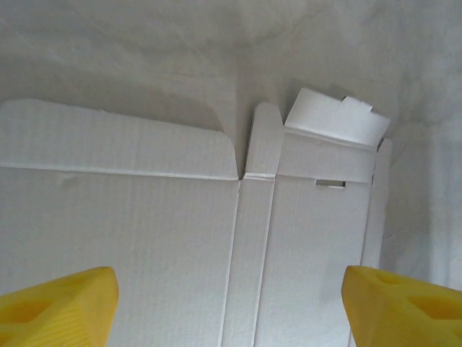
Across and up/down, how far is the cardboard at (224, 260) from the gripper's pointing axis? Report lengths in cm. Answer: 0.2 left and 5.4 down
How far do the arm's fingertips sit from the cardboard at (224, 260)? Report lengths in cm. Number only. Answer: 8.7
